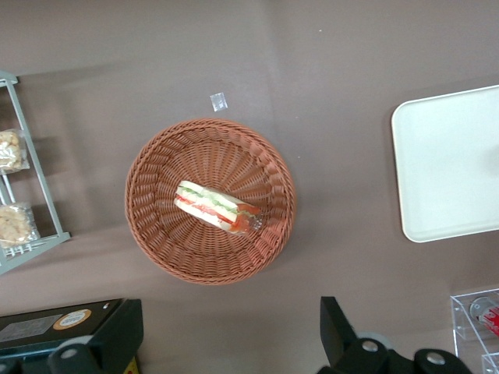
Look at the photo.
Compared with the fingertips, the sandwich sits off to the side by 41mm to the left.
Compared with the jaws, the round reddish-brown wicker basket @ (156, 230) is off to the left.
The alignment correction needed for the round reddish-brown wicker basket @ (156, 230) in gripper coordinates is 164mm to the left and 86mm down.
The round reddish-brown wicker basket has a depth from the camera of 565mm.
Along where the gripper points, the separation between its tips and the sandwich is 314mm.
